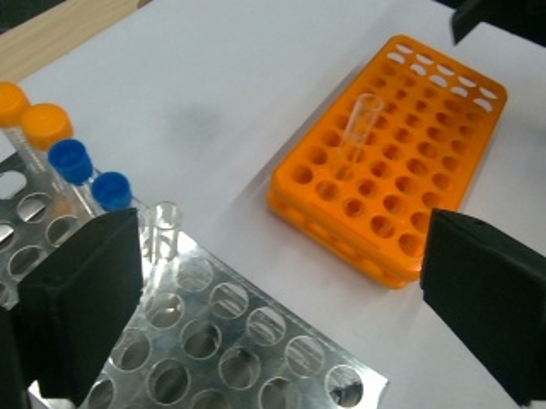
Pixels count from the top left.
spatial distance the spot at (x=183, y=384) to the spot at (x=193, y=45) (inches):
14
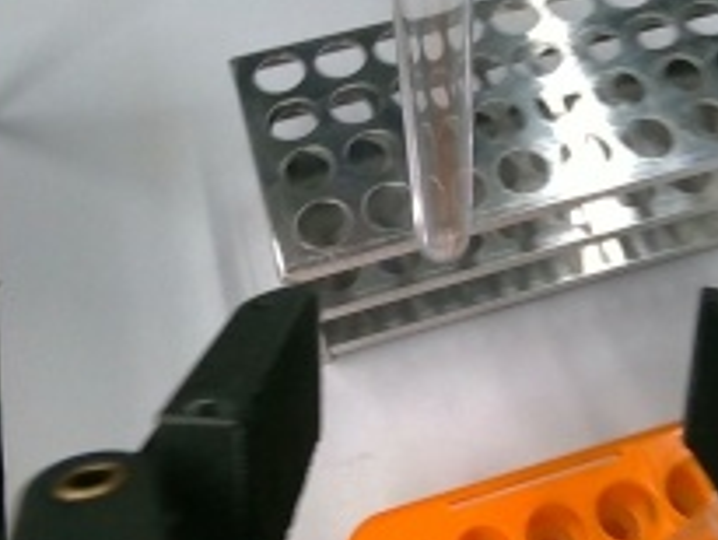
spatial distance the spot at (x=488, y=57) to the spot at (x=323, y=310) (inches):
4
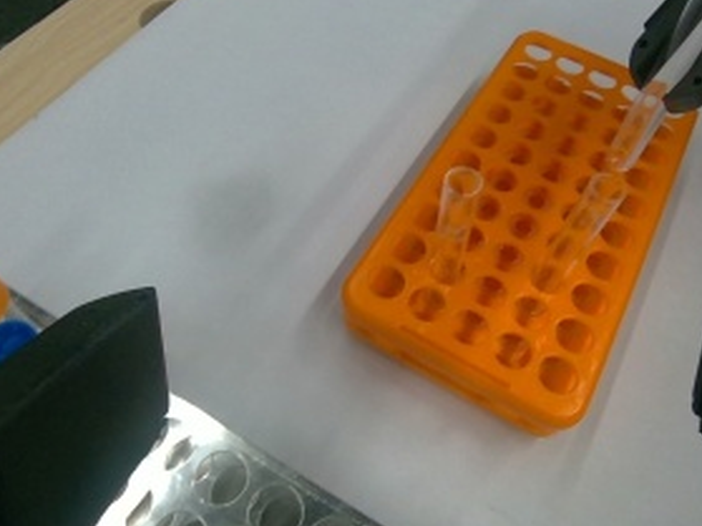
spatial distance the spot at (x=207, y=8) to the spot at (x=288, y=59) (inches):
3
